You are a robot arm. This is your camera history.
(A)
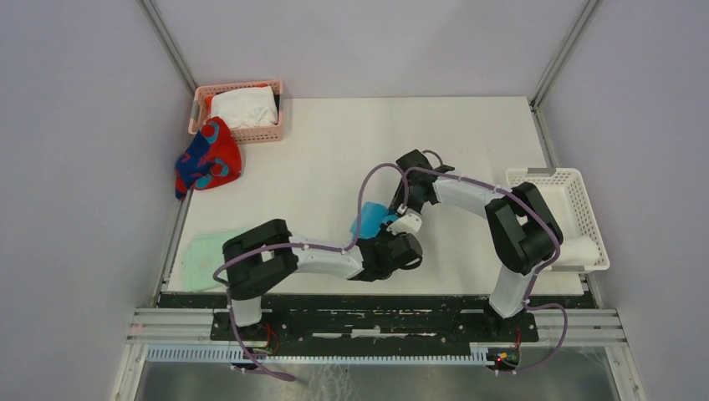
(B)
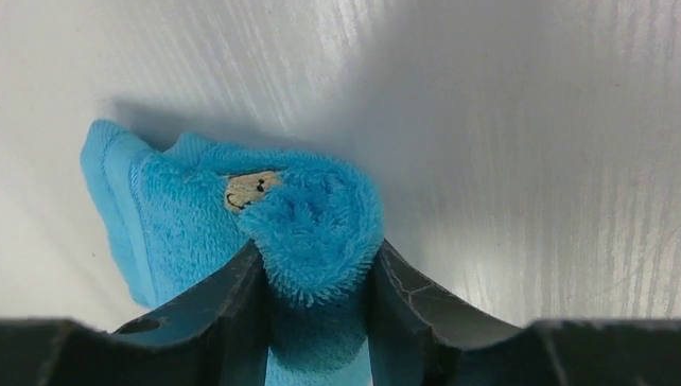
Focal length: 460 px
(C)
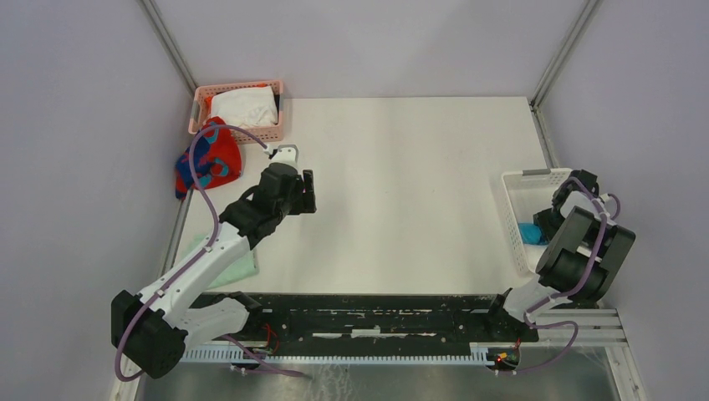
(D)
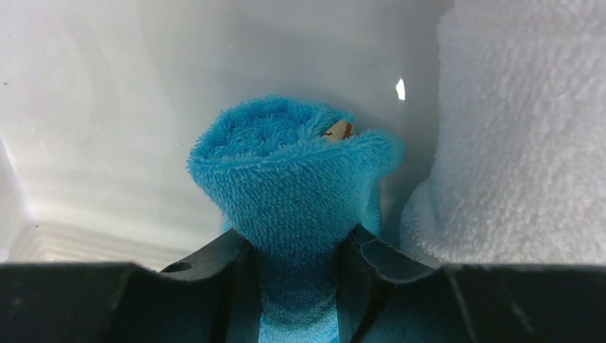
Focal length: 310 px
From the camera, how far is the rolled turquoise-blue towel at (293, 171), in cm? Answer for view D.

8.8 cm

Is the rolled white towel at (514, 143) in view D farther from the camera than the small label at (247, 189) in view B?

Nope

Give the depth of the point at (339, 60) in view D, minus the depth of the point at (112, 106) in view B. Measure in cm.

-4.8 cm

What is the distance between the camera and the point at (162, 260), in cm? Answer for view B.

16.0 cm

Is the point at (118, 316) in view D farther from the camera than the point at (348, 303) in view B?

Nope

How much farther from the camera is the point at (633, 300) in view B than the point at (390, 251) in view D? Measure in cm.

6.0 cm

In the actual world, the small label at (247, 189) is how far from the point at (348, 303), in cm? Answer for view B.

4.5 cm

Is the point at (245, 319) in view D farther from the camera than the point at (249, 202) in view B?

Nope

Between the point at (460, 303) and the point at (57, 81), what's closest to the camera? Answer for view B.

The point at (460, 303)

